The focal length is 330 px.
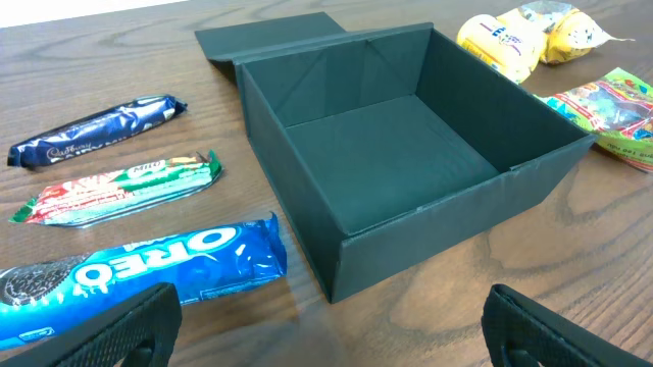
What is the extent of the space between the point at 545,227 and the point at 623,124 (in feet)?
0.532

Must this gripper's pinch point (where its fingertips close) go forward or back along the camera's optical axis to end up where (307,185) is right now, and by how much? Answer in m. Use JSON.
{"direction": "forward", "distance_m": 0.092}

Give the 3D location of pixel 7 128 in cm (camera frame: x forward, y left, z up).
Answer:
(31.1, 30.5, 5.3)

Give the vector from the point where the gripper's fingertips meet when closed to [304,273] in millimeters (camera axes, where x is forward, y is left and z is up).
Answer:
(137, 16, -29)

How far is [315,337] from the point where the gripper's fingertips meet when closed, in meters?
0.126

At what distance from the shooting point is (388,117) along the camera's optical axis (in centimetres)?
34.7

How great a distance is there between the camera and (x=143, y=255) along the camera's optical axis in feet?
0.628

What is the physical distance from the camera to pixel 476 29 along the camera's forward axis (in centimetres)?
39.8

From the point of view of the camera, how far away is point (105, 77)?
37.3 cm

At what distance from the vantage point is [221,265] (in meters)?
0.197

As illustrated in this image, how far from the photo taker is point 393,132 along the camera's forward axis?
333 millimetres

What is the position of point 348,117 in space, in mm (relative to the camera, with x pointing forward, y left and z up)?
(343, -20, 69)

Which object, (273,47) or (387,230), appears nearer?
(387,230)

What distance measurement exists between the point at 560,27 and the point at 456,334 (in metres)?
0.424

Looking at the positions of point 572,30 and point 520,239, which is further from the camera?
point 572,30

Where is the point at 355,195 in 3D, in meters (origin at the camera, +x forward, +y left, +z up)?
(0.277, -0.022, -0.009)

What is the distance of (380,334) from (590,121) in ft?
1.008

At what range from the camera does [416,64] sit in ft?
1.112

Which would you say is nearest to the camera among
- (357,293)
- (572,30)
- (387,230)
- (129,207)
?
(387,230)

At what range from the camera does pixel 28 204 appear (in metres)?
0.228

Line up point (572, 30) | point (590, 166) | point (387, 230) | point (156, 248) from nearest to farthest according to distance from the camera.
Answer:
point (387, 230) → point (156, 248) → point (590, 166) → point (572, 30)

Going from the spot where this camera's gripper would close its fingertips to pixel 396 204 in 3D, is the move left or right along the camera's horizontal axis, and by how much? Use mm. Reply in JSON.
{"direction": "right", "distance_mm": 56}

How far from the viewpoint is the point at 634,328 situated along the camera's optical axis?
219 millimetres

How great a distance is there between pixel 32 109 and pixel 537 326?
444mm

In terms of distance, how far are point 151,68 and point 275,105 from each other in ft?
0.642

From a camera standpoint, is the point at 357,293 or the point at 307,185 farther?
the point at 357,293

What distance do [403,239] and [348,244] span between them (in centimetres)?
4.4
